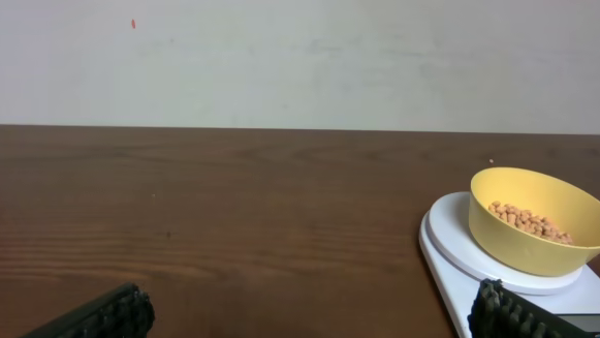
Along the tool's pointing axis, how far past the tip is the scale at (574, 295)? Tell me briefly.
14.5 cm in the pointing direction.

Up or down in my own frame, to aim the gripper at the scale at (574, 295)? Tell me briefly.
The gripper should go down.

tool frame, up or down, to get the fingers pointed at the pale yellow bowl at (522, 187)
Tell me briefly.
Move the gripper down.

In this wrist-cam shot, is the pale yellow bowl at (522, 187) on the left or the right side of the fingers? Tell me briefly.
Easy: right.

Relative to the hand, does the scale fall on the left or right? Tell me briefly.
I'm going with right.

